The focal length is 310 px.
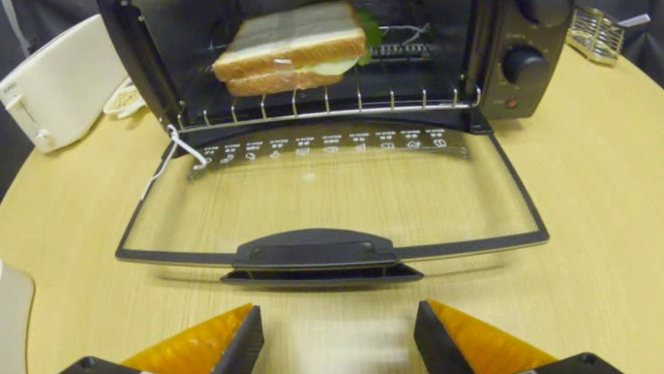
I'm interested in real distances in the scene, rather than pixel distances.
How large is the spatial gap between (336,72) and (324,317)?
0.189 m

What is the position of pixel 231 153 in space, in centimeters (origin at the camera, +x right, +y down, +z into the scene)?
(-9.2, -3.5, 27.4)

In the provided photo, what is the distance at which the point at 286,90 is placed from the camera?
0.741 feet

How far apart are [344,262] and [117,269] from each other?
0.646ft

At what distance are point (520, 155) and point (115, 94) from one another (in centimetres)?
55.9

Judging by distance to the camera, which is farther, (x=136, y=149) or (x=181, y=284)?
(x=136, y=149)

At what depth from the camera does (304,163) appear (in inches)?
10.40

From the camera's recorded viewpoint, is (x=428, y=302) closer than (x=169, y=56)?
Yes

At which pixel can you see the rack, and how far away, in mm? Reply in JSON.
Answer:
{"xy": [331, 106], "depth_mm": 241}

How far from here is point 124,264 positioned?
21.0 centimetres

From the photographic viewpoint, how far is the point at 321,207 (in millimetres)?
231

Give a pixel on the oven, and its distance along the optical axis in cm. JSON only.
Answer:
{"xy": [528, 35], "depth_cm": 16.1}

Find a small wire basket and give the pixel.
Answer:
(597,34)

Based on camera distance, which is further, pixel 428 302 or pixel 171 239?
pixel 171 239

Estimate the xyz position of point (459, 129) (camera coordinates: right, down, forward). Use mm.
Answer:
(106, -56, 242)

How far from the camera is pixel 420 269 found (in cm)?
19.0

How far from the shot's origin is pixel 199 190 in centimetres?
25.6

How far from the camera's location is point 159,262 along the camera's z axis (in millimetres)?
167

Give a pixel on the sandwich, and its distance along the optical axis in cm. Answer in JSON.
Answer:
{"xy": [289, 50], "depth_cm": 19.3}

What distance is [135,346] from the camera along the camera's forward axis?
16.0cm

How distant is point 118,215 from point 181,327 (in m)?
0.149

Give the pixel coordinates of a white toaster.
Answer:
(60, 82)
